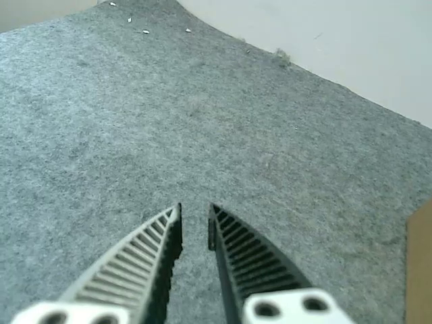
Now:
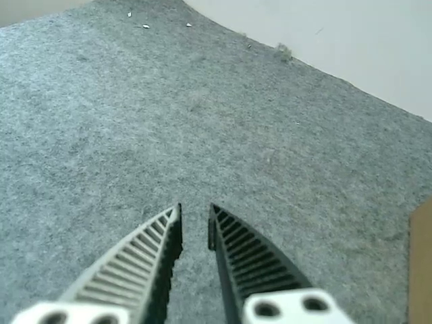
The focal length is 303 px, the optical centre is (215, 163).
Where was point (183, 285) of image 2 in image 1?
[182, 288]
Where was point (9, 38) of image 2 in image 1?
[10, 43]
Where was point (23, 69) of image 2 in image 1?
[24, 74]
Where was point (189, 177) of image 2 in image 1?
[188, 182]
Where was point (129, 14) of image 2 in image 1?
[129, 20]
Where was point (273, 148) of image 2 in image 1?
[272, 152]
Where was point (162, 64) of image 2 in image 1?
[162, 69]
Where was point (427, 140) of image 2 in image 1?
[424, 145]
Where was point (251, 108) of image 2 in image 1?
[250, 113]
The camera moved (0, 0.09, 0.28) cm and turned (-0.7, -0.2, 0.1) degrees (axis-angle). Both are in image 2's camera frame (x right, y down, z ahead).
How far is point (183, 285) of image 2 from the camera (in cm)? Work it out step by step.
Same point in image 1: (182, 288)
Lens distortion: small
Without the rotation = (182, 288) rotated by (0.7, 0.2, -0.1) degrees = (183, 284)
Shift in y = 284 - 285 = -1 px, too small to triangulate
Estimated depth ≈ 21.2 cm
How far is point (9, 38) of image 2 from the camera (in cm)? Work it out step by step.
Same point in image 1: (10, 43)
Lens distortion: small
Without the rotation = (10, 43) rotated by (0.7, 0.2, -0.1) degrees = (10, 39)
Shift in x = 10 - 9 = 1 px, too small to triangulate
Estimated depth ≈ 38.7 cm
